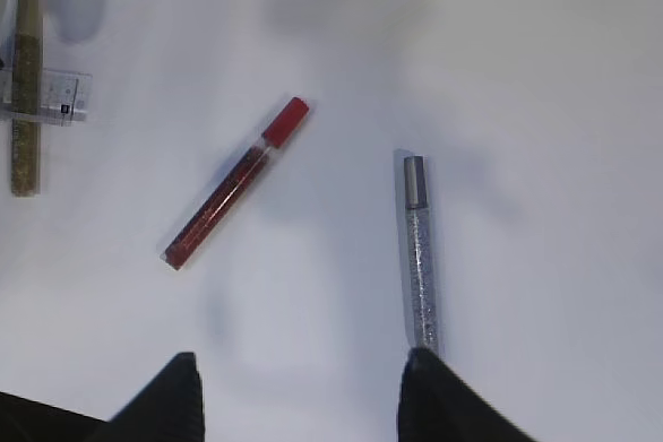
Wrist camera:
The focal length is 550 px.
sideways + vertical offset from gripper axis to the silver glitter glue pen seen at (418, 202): 0.078 m to the right, 0.042 m down
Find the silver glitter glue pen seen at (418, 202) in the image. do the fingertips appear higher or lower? lower
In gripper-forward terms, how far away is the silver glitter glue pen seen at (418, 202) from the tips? 0.221 m
